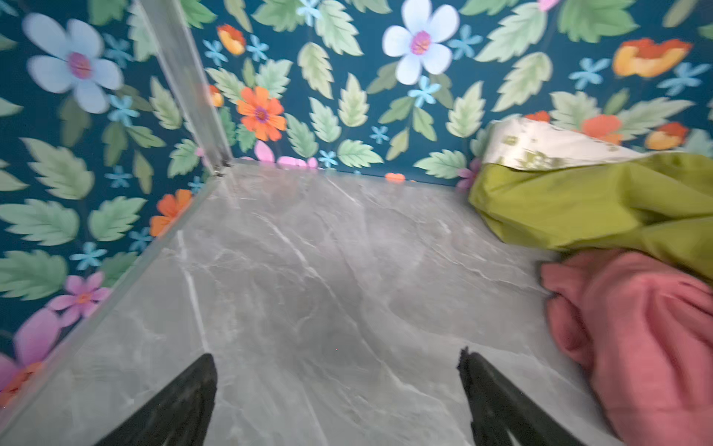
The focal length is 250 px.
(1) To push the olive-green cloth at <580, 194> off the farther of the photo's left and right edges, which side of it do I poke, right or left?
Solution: right
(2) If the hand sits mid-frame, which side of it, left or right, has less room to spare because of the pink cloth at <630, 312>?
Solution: right
